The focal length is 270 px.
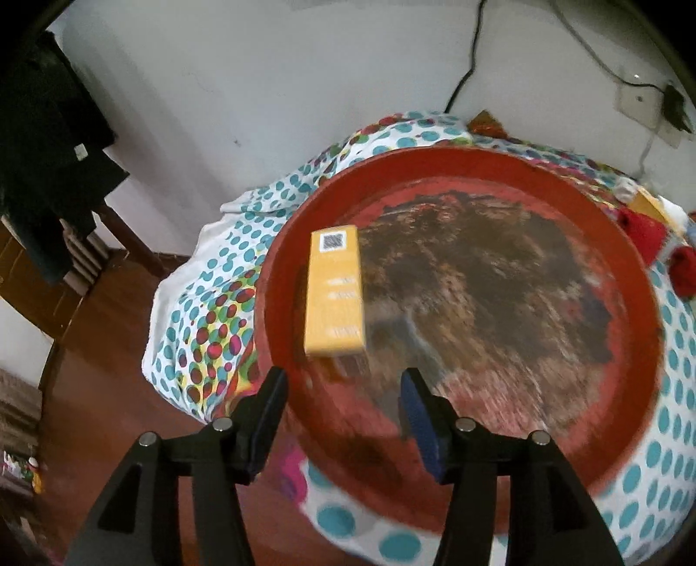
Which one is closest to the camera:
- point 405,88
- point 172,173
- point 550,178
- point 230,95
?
point 550,178

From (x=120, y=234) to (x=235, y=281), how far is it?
629mm

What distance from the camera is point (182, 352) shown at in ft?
1.137

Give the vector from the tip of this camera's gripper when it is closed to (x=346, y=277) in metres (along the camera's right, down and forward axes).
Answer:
(0.002, -0.048, 0.017)

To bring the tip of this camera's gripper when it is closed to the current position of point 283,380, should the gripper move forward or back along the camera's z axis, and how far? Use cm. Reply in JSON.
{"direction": "back", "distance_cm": 2.3}

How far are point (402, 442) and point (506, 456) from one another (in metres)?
0.089

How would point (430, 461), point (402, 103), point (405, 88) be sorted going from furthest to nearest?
point (402, 103), point (405, 88), point (430, 461)

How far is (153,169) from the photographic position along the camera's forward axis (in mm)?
635

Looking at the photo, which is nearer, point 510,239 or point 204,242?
point 510,239

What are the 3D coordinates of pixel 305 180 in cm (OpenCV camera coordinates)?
(-6.8, -21.0, 43.4)

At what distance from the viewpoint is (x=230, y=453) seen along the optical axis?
0.066 m

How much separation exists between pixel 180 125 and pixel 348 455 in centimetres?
75.1

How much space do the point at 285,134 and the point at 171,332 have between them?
16.88 inches

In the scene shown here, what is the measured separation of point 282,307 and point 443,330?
0.112 meters

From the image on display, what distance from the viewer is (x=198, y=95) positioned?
38.9 centimetres

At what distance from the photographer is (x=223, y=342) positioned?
1.079 feet

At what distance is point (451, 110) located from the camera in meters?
0.312

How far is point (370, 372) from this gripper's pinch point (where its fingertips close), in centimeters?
4.2

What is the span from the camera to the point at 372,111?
14.29 inches

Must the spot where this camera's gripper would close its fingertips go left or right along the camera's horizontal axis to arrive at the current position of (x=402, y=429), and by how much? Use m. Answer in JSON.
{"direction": "right", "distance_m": 0.035}

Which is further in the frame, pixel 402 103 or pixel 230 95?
pixel 230 95

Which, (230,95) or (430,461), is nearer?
(430,461)

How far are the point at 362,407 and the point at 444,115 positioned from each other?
40.4 centimetres

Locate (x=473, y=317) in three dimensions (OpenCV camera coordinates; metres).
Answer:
(0.091, 0.012, 0.172)

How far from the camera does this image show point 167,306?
429 millimetres

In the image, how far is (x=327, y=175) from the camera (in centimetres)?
35.4

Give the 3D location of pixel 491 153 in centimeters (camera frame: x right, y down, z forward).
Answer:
(15.7, -15.6, 22.0)
